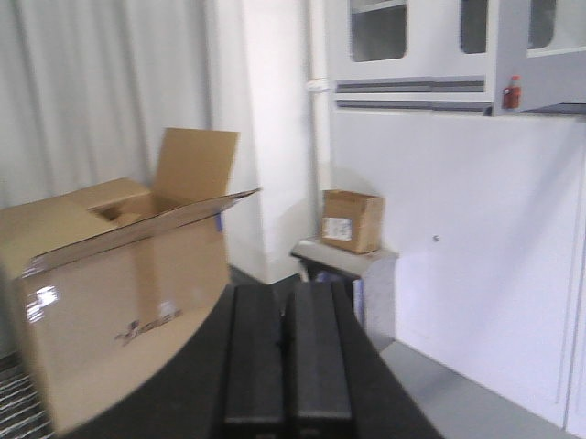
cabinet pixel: <412, 82>
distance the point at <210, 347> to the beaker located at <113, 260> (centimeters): not in the image
